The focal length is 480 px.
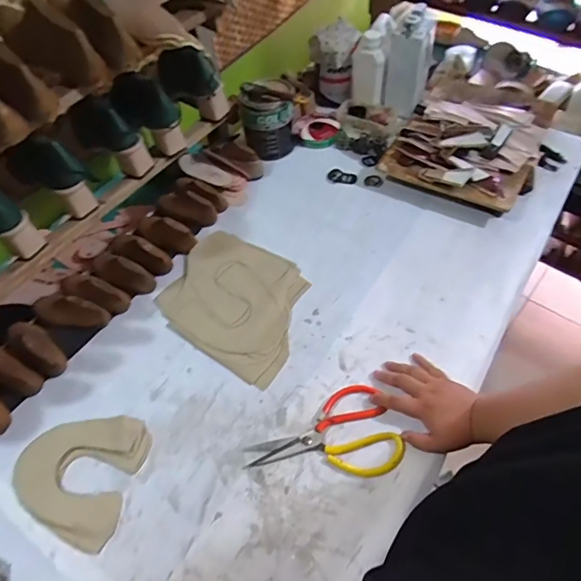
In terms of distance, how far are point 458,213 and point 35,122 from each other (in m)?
0.717

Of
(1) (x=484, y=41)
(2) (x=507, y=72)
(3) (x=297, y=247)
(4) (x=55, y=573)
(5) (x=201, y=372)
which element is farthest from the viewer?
(1) (x=484, y=41)

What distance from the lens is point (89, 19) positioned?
2.198 feet

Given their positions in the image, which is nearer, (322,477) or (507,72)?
(322,477)

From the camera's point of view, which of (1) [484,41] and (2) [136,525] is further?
(1) [484,41]

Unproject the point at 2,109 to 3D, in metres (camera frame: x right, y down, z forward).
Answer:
(-0.359, -0.225, 0.592)

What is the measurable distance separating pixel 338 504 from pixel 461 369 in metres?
0.276

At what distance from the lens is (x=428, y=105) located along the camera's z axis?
1.021 meters

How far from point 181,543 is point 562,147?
100.4 centimetres

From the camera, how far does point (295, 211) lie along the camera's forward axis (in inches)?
37.40

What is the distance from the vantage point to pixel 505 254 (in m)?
0.855

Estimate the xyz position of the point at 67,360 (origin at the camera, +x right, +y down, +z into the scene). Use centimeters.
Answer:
(-36.6, 11.5, 78.0)

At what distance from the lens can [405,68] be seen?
1004mm

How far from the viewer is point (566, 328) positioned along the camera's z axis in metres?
1.640

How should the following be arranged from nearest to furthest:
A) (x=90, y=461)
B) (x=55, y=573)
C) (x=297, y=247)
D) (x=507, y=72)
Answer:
(x=55, y=573) → (x=90, y=461) → (x=297, y=247) → (x=507, y=72)

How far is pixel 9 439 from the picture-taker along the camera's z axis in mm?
703

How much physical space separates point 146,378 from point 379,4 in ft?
3.936

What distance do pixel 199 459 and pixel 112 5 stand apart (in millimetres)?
714

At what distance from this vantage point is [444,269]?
0.850m

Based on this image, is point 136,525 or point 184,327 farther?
point 184,327

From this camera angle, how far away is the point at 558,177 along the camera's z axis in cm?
96.6

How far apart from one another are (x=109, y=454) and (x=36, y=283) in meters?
0.545

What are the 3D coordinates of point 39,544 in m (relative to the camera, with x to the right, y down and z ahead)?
(-0.325, 0.329, 0.615)
